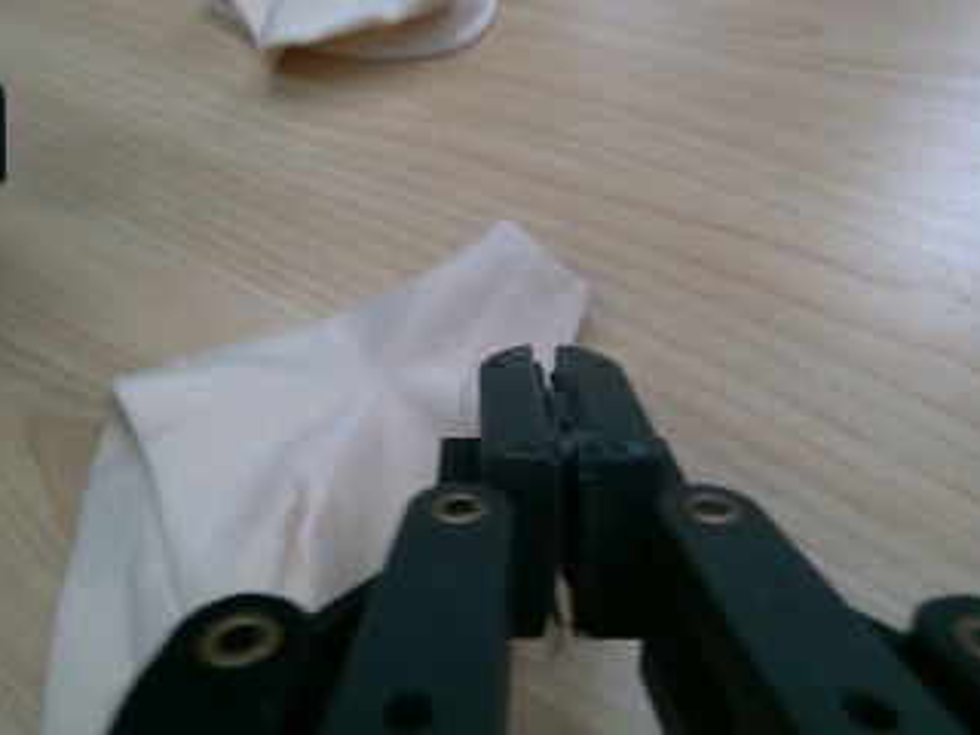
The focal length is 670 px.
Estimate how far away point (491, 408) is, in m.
0.082
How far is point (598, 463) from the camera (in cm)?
7.4
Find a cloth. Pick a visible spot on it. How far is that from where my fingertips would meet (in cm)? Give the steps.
Where the fingertips would meet: pixel (544, 405), depth ≈ 11.2 cm
Cloth: pixel (264, 460), depth ≈ 9.8 cm
Ahead = object depth − fingertip depth = 9.8 − 11.2 = -1.4 cm
Right of the fingertips ≈ -4.2 cm
Down from the fingertips ≈ 0.7 cm
Straight-line distance = √(ahead² + right² + down²) = √((-1.4)² + (-4.2)² + 0.7²) = 4.5 cm
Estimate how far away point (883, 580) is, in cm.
11.4
